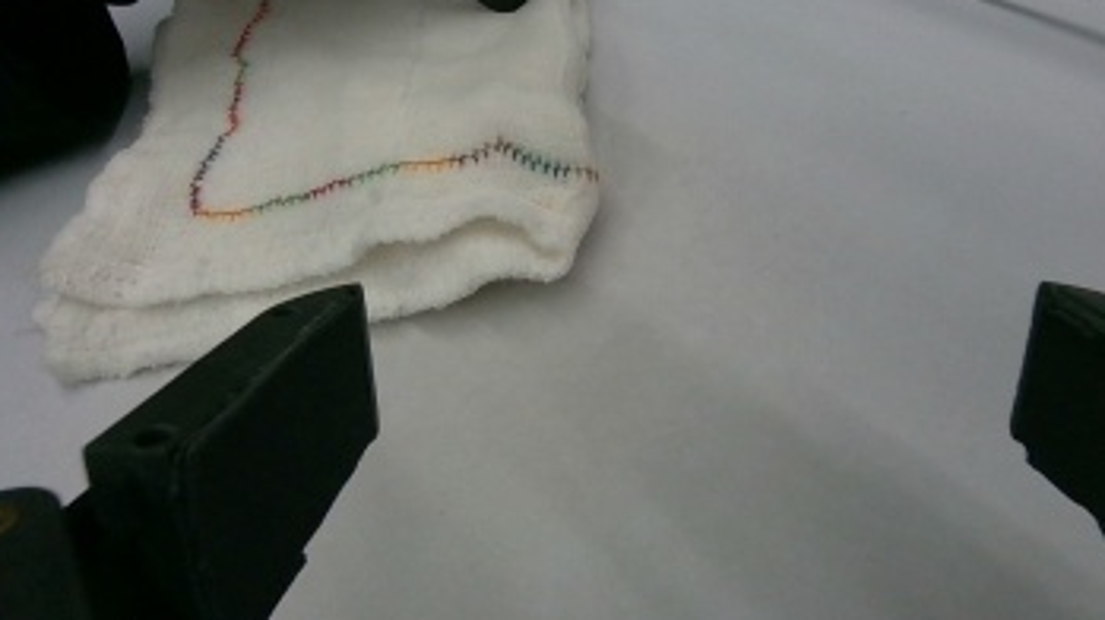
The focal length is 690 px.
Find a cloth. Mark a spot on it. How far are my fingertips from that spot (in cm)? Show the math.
Where the fingertips would meet: pixel (683, 302), depth: about 11.2 cm
Cloth: pixel (353, 121), depth: about 19.2 cm
Ahead = object depth - fingertip depth = 19.2 - 11.2 = 8.0 cm
Right of the fingertips: about -8.6 cm
Down from the fingertips: about -4.6 cm
Distance = sqrt(ahead^2 + right^2 + down^2) = sqrt(8.0^2 + (-8.6)^2 + (-4.6)^2) = 12.6 cm
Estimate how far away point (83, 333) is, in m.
0.181
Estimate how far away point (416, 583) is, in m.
0.131
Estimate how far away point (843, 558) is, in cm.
12.2
